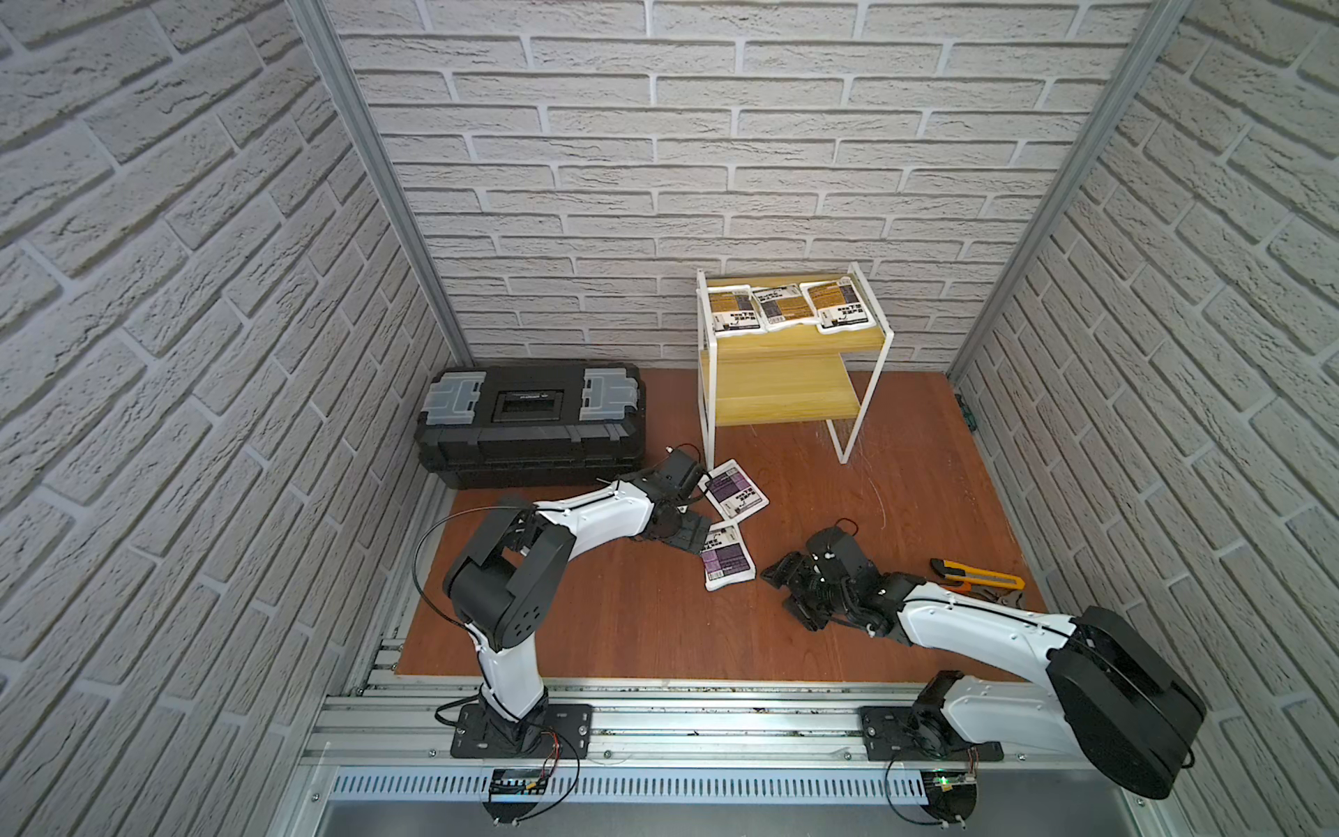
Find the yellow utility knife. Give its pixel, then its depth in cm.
(946, 568), 90.7 cm
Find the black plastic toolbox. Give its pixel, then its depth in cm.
(479, 425), 90.4 cm
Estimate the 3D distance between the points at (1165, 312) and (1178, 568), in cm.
35.6
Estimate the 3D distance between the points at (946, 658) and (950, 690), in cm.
20.2
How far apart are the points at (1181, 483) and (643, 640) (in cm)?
81.5
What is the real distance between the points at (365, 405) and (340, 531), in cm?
21.0
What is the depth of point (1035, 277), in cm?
99.0
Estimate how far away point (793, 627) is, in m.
0.864
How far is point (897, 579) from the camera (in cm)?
66.2
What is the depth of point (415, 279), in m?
1.024
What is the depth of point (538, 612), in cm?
50.5
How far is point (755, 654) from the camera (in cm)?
83.2
